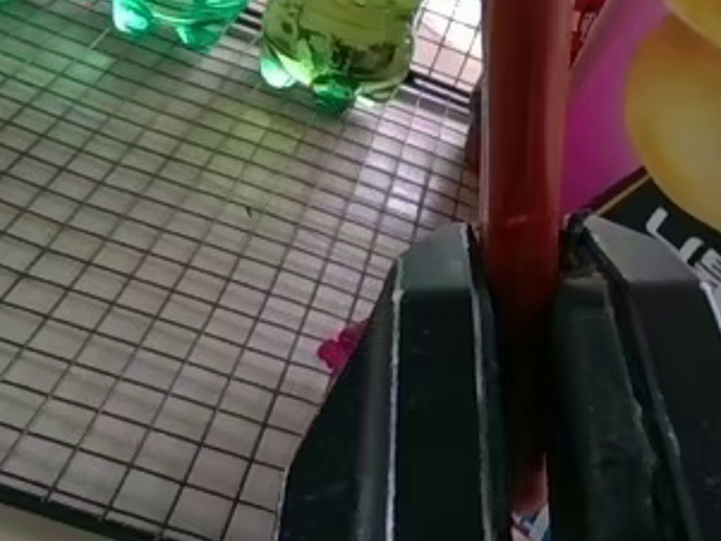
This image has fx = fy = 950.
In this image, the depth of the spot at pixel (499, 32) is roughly 7.9 centimeters.
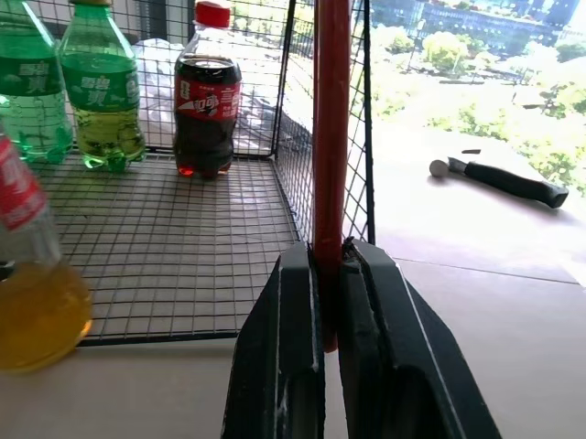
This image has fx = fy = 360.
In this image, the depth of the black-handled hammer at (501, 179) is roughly 48.7 centimeters.
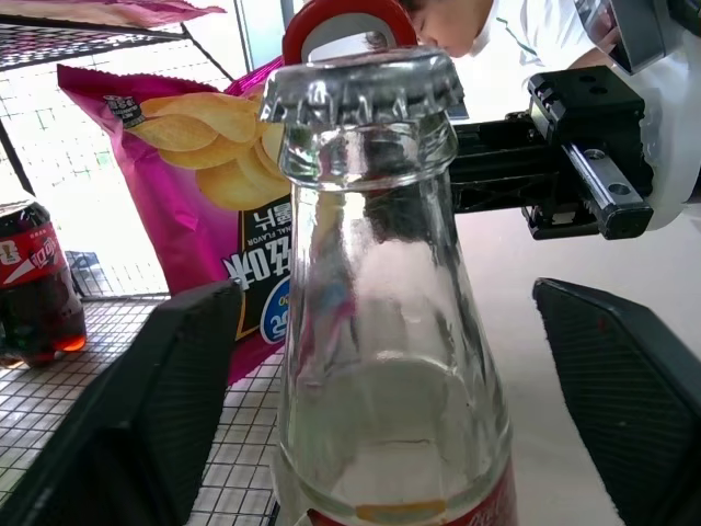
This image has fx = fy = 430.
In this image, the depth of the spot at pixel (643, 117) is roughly 13.8 centimeters.
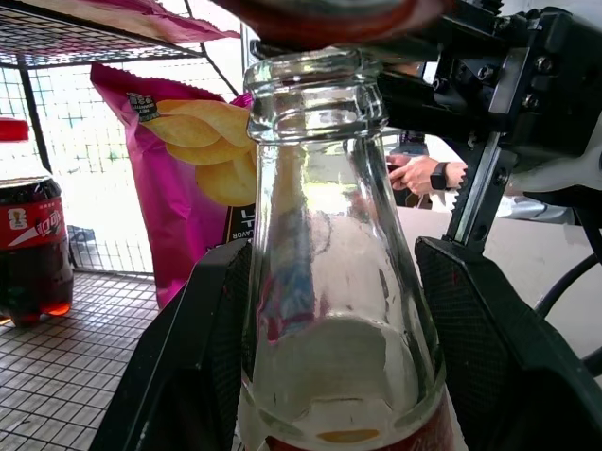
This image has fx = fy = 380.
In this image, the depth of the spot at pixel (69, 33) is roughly 22.3 centimeters.
